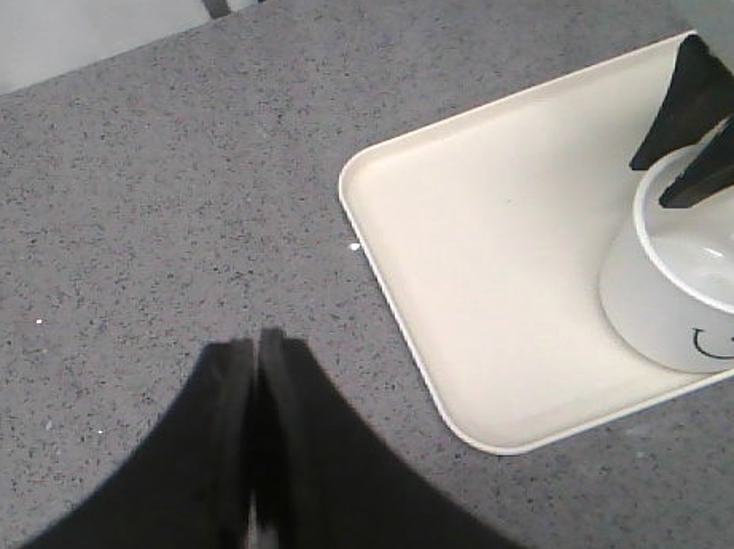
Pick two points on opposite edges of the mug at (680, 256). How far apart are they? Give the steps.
Physical size ≈ 11.4 cm
Opposite edges: (680, 150), (680, 369)
Size in pixels = 369 - 150 = 219 px
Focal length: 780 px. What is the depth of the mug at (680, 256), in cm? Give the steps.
Depth = focal length * physical size / size in pixels = 780 * 11.4 / 219 = 40.6 cm
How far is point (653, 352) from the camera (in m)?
0.410
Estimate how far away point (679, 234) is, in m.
0.449
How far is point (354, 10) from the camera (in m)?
0.631
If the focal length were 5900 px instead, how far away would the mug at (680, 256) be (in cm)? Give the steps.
Depth = focal length * physical size / size in pixels = 5900 * 11.4 / 219 = 307.1 cm
